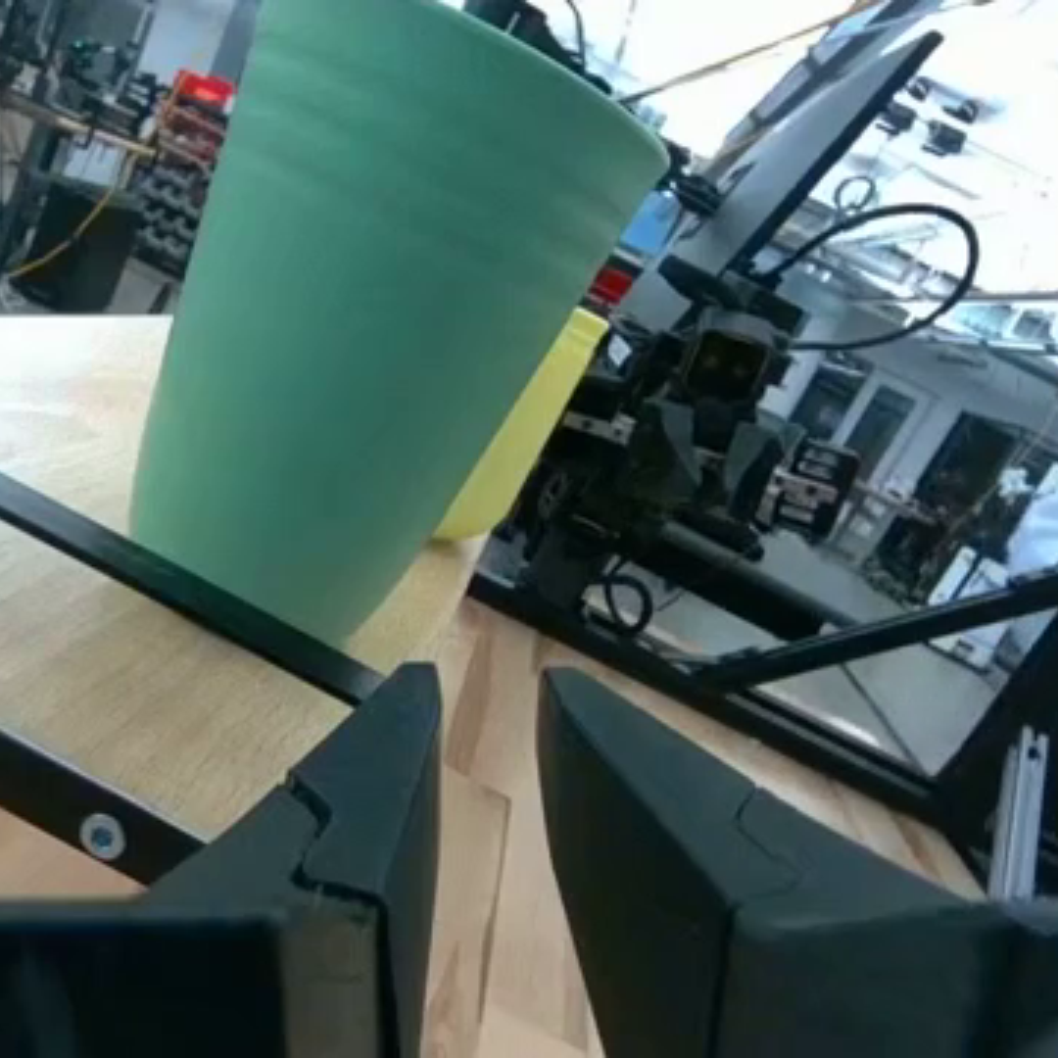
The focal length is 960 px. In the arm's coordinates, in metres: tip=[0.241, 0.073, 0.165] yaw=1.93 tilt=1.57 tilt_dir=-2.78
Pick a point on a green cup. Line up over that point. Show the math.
Green cup: pixel (439, 174)
Spot straight below the gripper: (327, 1000)
Gap right in the picture ~ -0.029 m (measured parallel to the ground, though from here the point appears right of the landing spot)
Gap up in the picture ~ 0.078 m
Picture right, in the arm's axes = (cos(yaw), sin(yaw)) = (cos(1.93), sin(1.93)) = (-0.352, 0.936)
Picture up, in the arm's axes = (-sin(yaw), cos(yaw)) = (-0.936, -0.352)
Move = gap right * picture right + gap up * picture up = -0.029 * (-0.352, 0.936) + 0.078 * (-0.936, -0.352) = (-0.063, -0.055) m
Target = tip + move = (0.241, 0.073) + (-0.063, -0.055) = (0.178, 0.018) m
Length of the move = sqrt((-0.063)**2 + (-0.055)**2) = 0.084 m
Already lined up (within 0.02 m)? 0.084 >= 0.02, so no
